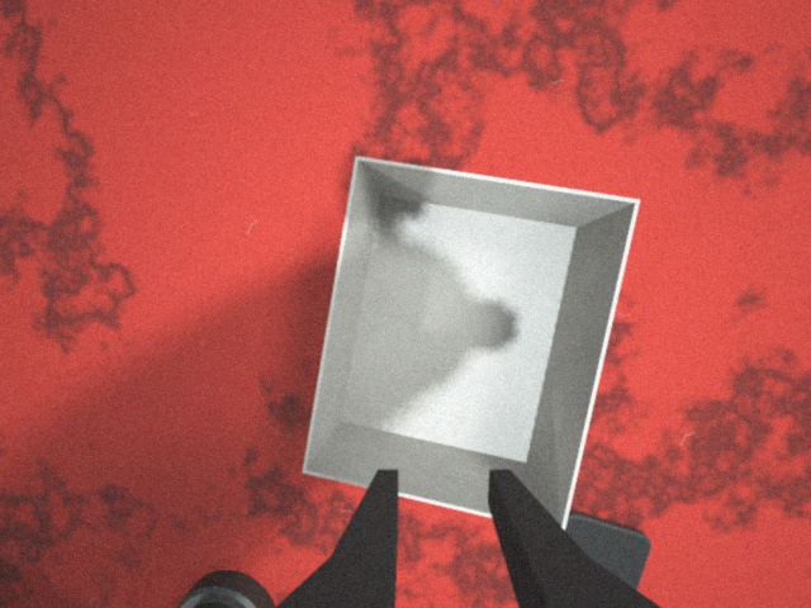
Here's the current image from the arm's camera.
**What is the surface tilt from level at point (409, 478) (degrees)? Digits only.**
90

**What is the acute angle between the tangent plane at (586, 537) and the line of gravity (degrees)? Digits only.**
90

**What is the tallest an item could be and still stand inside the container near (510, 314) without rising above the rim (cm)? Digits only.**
7.6

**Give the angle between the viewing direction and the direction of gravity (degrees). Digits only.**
6

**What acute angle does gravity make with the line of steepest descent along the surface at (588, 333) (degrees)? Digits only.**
0

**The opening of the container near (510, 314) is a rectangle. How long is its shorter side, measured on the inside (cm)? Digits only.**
15.7

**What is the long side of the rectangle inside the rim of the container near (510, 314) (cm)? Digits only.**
19.2

